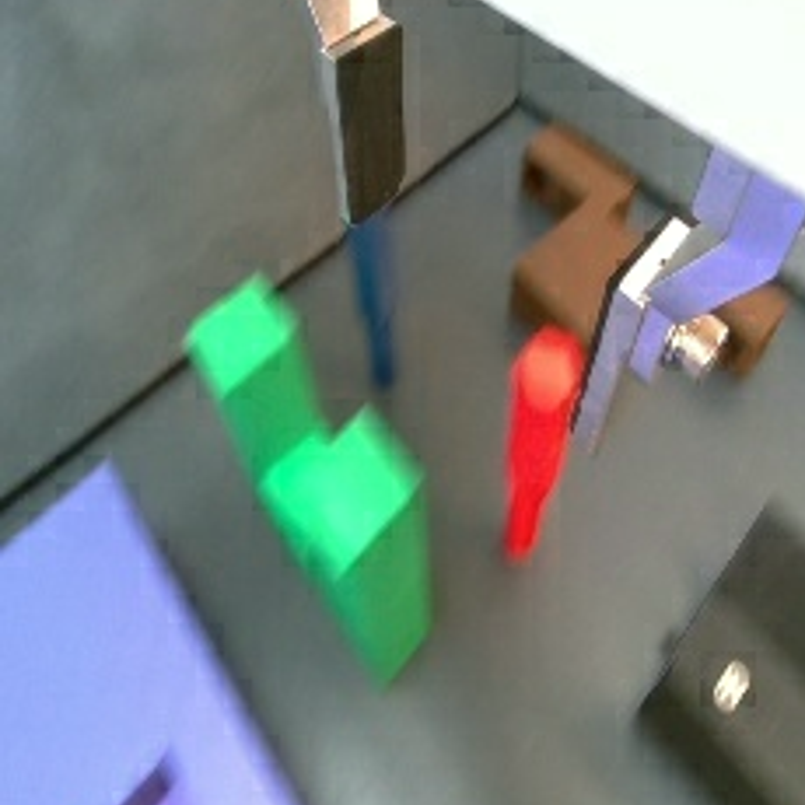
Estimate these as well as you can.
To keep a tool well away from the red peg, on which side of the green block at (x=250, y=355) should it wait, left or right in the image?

left

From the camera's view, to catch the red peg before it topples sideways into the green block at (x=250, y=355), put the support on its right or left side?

left

